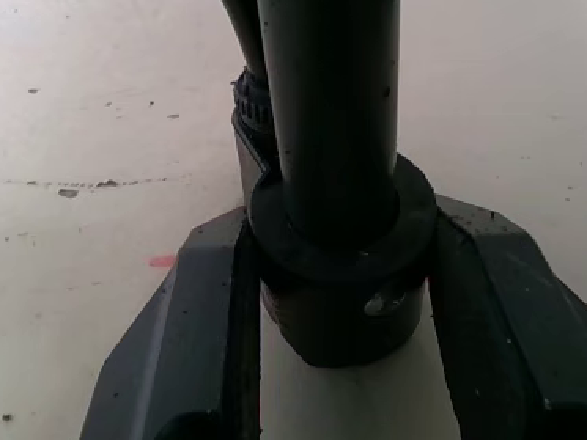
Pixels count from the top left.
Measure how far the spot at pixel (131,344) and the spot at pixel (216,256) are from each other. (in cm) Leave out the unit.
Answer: 1.4
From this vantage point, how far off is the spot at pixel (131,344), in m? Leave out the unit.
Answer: 0.068
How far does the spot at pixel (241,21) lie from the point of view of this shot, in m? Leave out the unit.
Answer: 0.080
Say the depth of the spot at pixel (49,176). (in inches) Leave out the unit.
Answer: 5.1
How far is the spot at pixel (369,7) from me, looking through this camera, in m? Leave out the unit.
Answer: 0.063
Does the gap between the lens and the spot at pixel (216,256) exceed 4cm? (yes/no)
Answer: Yes
